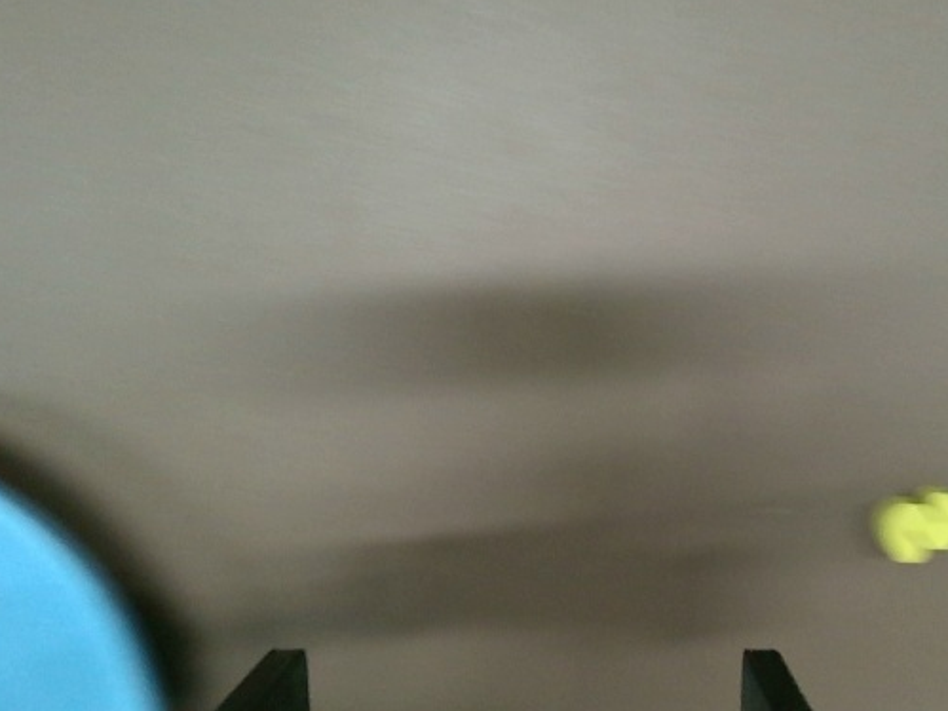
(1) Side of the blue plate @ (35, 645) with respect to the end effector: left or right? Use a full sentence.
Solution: With respect to the fingers, the blue plate @ (35, 645) is located on the left.
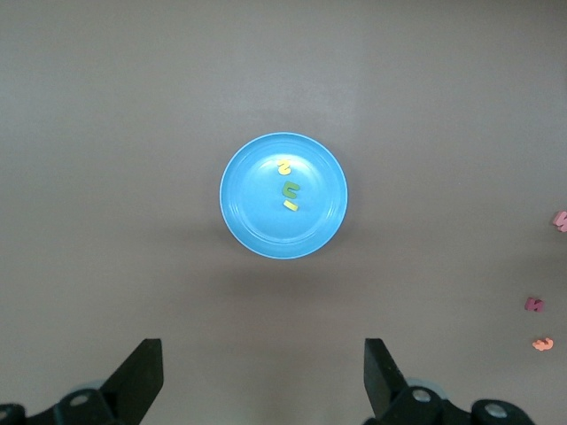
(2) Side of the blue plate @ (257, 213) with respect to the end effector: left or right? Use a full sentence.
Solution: With respect to the fingers, the blue plate @ (257, 213) is located on the left.
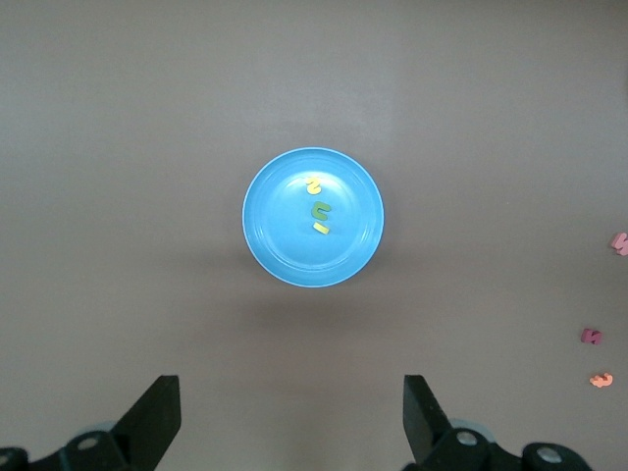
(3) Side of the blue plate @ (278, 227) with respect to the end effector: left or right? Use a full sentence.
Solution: With respect to the fingers, the blue plate @ (278, 227) is located on the left.
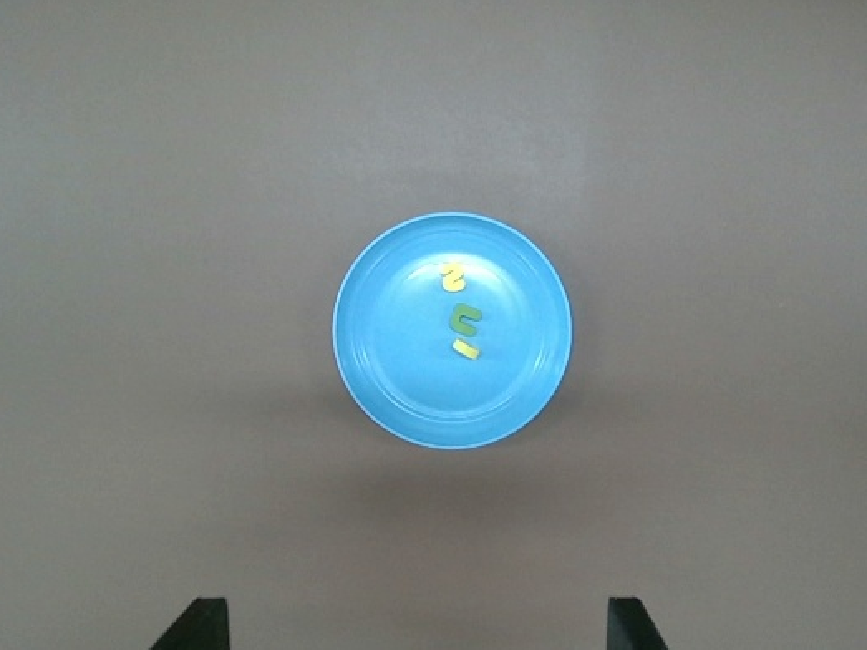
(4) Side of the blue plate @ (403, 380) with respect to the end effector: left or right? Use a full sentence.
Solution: With respect to the fingers, the blue plate @ (403, 380) is located on the left.
